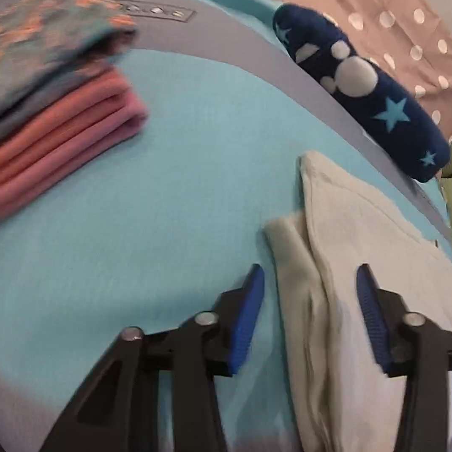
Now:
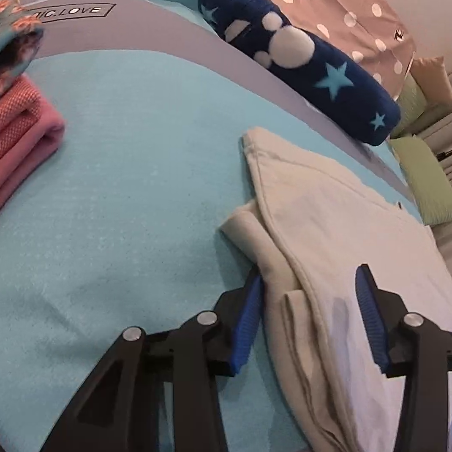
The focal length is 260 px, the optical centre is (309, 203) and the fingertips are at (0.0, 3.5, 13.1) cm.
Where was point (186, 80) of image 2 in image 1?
[258, 98]
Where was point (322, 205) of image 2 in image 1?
[360, 228]
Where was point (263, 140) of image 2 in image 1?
[319, 162]
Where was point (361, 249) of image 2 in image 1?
[386, 270]
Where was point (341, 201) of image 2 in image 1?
[379, 231]
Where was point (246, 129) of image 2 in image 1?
[306, 150]
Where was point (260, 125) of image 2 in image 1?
[319, 149]
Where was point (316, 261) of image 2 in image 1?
[344, 274]
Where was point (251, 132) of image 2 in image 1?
[309, 154]
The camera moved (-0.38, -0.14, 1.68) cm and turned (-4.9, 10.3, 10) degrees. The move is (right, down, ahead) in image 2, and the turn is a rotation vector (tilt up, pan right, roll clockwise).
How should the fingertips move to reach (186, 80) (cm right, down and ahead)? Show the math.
In image 1: (258, 98)
Lens distortion: too large to triangulate
Depth ≈ 15.1 cm
Right of the camera ≈ -8.5 cm
Down from the camera ≈ -8.5 cm
Offset = (right, down, depth) − fingertips = (-8.5, -8.5, 15.1) − (0.0, 3.5, 13.1) = (-8.5, -12.0, 2.0) cm
Is that point where the fingertips would close? no
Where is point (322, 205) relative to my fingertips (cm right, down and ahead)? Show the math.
In image 1: (360, 228)
Lens distortion: small
Corrected for the turn = (360, 228) rotated by (4.9, -10.3, -10) degrees = (314, 200)
Parallax in x = 314 − 322 = -8 px, too small to triangulate
Depth ≈ 18.3 cm
Right of the camera = (x − centre x) × depth ÷ focal length = (322 − 309) × 18.3 ÷ 260 = 0.9 cm
Down from the camera = (y − centre y) × depth ÷ focal length = (205 − 203) × 18.3 ÷ 260 = 0.1 cm
Offset = (right, down, depth) − fingertips = (0.9, 0.1, 18.3) − (0.0, 3.5, 13.1) = (0.9, -3.4, 5.2) cm
Is that point where the fingertips would close? no
